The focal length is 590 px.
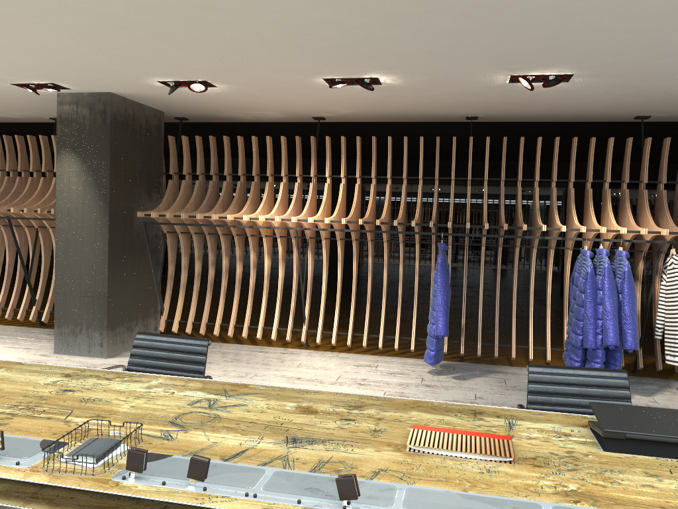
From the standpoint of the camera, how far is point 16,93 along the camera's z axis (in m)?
6.32

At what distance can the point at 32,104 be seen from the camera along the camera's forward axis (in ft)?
22.7

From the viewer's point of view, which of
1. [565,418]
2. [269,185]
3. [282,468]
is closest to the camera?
[282,468]

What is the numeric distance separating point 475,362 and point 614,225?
208 cm

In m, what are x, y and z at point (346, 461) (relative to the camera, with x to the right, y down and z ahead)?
(0.03, 0.72, 1.94)

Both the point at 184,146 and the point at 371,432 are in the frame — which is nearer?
the point at 371,432

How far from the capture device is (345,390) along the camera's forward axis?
533cm

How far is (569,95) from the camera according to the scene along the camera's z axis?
216 inches

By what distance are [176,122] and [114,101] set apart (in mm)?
2700

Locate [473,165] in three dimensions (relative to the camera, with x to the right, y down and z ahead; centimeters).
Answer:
(294, -173, 1286)

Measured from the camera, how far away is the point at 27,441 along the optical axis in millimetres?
2010

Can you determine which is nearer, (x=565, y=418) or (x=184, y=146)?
(x=565, y=418)

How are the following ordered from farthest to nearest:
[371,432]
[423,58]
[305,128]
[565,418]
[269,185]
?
[305,128]
[269,185]
[423,58]
[565,418]
[371,432]

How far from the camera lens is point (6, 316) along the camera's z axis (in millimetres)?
7695

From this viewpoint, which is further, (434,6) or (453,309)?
(453,309)

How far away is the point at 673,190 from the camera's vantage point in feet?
40.7

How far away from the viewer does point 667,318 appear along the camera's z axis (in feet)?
18.5

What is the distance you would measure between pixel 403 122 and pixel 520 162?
6.87ft

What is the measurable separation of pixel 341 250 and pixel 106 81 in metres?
3.09

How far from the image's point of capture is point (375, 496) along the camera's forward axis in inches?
66.7

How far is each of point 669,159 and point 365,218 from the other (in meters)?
8.00

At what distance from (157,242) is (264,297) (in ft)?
4.77

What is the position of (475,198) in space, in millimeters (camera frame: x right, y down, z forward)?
(3087, -1035, 13254)
